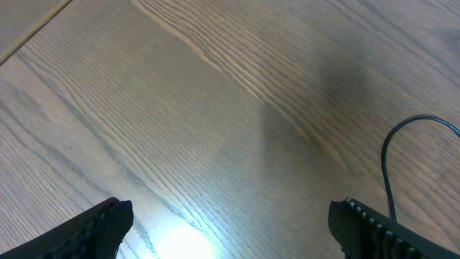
How much more forward travel do the fingers need to be level with the pale glare in inches? Number only. Answer: 5.2
Seen from my wrist camera, is the pale glare above or below my line, and how far in inches? Answer: down 7.5
How far across, left or right, is the pale glare from the jaws in inches? Answer: left 2.4
